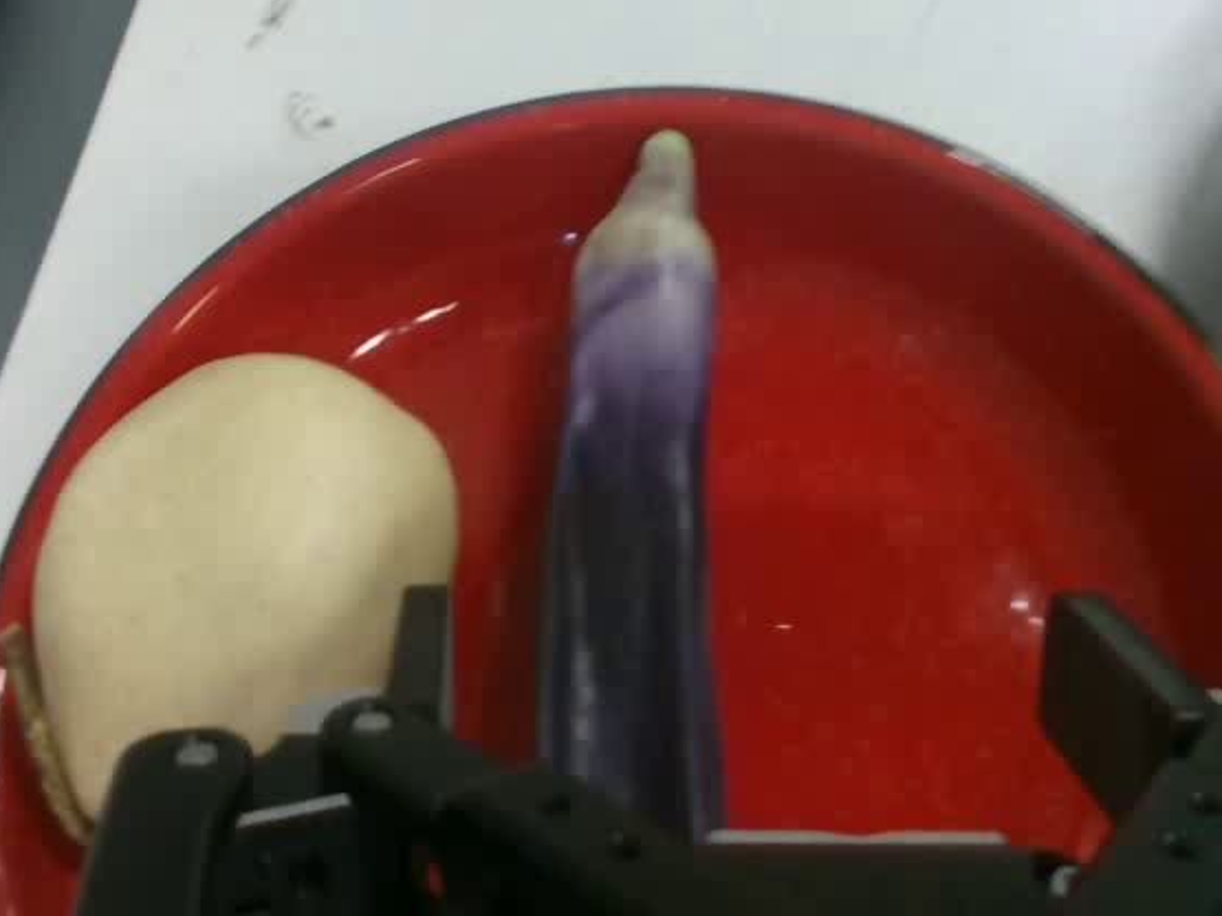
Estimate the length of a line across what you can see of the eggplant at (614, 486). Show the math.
Physical size ≈ 2.7 cm
Edges: (555, 487), (703, 485)
Size in pixels = √((703 − 555)² + (487 − 485)²) = 148 px
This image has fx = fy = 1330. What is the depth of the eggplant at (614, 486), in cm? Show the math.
Distance = focal length × physical size ÷ size in pixels = 1330 × 2.7 ÷ 148 = 24.3 cm
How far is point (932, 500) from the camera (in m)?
0.266
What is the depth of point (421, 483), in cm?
24.2
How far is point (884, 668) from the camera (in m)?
0.257
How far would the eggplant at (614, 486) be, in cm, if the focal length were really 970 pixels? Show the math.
Distance = focal length × physical size ÷ size in pixels = 970 × 2.7 ÷ 148 = 17.7 cm
